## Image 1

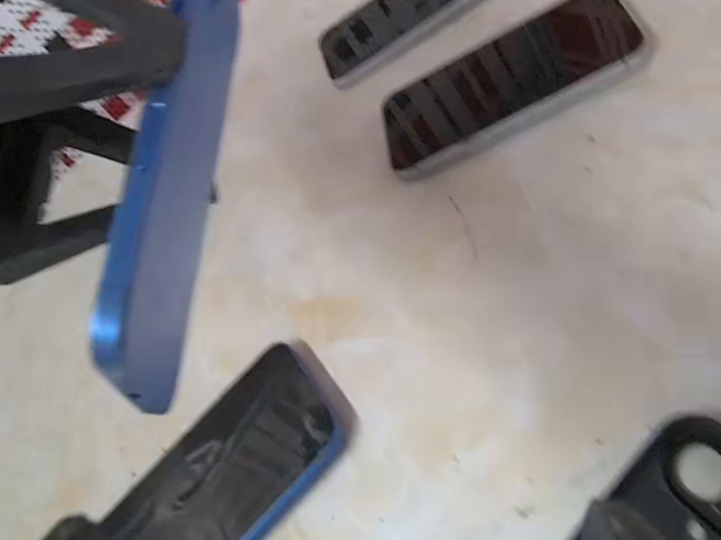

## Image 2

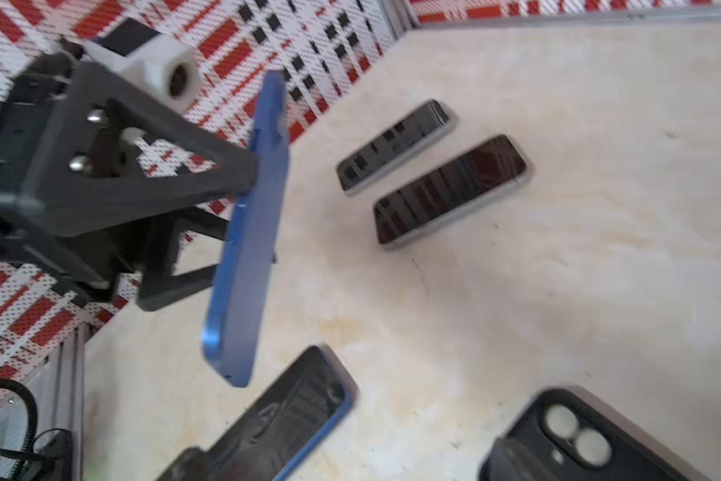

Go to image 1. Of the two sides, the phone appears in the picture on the right.
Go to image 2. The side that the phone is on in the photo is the right.
